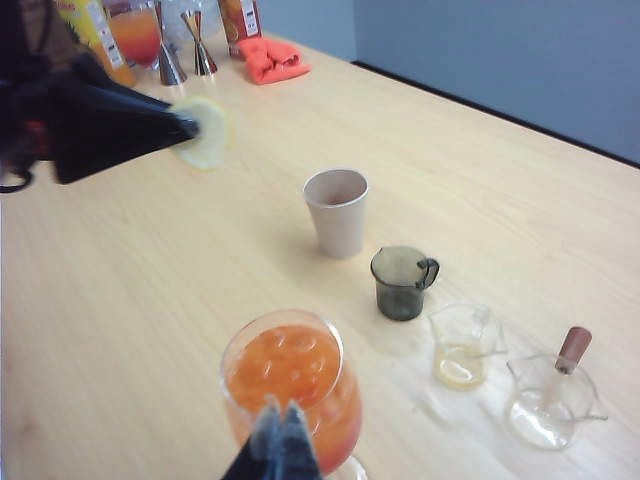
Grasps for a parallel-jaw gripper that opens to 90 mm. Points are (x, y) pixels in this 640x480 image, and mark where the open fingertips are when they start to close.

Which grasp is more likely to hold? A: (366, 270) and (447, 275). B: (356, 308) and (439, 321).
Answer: A

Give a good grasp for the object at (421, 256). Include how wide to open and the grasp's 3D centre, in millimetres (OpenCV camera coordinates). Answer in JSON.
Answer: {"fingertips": [[364, 276], [442, 286]], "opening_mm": 82, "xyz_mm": [82, 46, 482]}

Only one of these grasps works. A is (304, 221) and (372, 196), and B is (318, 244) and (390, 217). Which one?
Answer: A

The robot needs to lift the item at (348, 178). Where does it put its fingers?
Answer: [[299, 211], [375, 202]]

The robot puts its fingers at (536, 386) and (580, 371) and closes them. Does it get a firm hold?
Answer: No

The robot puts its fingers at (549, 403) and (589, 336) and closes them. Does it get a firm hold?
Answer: Yes

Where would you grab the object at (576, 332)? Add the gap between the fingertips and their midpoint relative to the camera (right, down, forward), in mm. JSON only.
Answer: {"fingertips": [[544, 354], [588, 377]], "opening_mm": 39, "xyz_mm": [218, 115, 415]}

